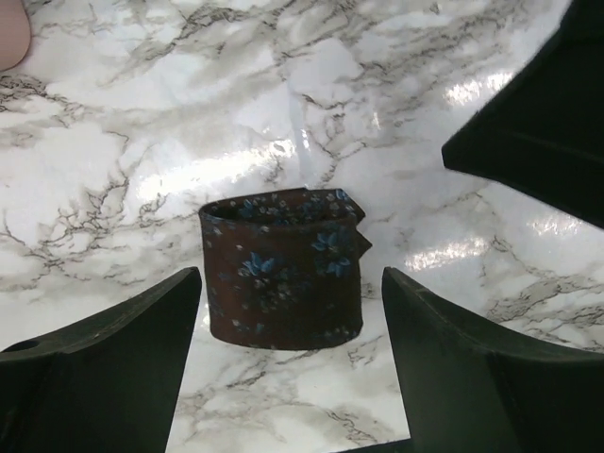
Determine whether the spot at column 243, row 260 or the spot at column 219, row 108 is closer to the camera. Tell me briefly.
Answer: The spot at column 243, row 260, I think.
Guess how far the spot at column 558, row 175 is from the lens. Tell me briefly.
Answer: The depth is 122 millimetres.
how much behind the spot at column 184, row 329 is the spot at column 338, row 306
Tell me briefly.
Answer: It's 60 millimetres deeper.
From the camera's point of view, how much farther is the spot at column 376, row 60 than the spot at column 109, row 362? Tell me briefly.
Answer: 144 millimetres more distance.
